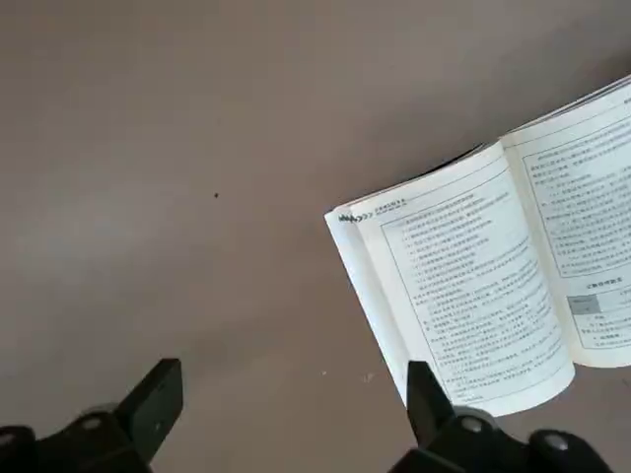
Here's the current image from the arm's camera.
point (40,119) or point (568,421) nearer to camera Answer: Closer: point (40,119)
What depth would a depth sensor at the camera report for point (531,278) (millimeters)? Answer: It's 330 millimetres away.
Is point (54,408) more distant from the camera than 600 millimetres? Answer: no
